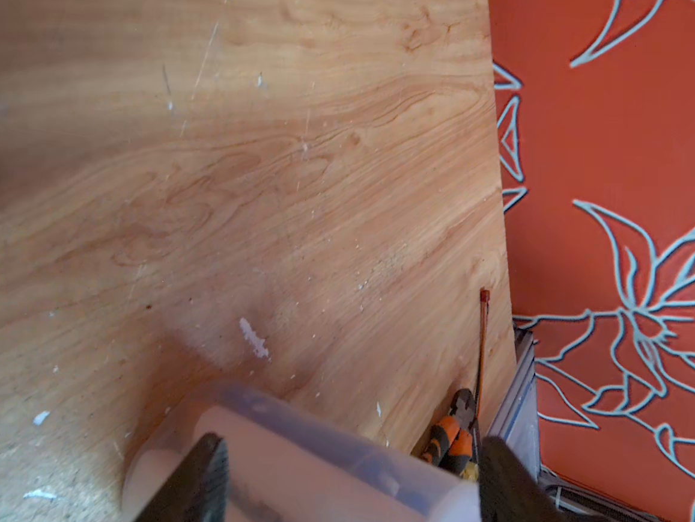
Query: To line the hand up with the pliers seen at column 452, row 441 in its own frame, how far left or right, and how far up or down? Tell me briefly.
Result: The gripper should go 8.4 cm right and 24.1 cm down.
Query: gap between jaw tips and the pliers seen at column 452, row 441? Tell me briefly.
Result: Roughly 31.5 cm.
